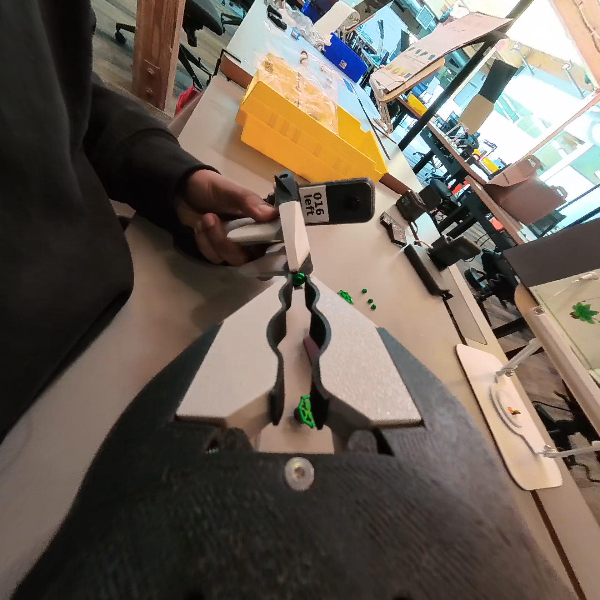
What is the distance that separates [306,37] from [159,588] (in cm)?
198.6

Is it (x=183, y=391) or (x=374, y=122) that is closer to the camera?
(x=183, y=391)

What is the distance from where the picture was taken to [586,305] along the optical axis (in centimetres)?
35.2

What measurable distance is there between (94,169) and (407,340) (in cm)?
44.5

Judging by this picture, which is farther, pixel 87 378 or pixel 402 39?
pixel 402 39

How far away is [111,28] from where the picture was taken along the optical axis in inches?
71.17

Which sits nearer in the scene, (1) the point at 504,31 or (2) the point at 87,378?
(2) the point at 87,378

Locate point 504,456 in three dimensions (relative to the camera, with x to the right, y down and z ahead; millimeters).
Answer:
(301, 230, 370)

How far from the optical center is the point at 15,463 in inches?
5.48

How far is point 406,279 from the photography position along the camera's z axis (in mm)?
524

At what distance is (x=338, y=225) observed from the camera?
0.491 metres

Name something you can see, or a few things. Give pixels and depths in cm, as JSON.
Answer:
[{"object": "green stud", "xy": [298, 278], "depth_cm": 14.6}]

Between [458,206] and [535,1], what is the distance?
5432 mm

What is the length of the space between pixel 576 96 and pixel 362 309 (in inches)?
306.77

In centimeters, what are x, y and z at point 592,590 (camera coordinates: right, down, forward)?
(37.4, 37.1, 32.1)

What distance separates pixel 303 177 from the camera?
1.717 feet

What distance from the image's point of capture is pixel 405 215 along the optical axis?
0.722 metres

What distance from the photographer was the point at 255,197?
0.206 m
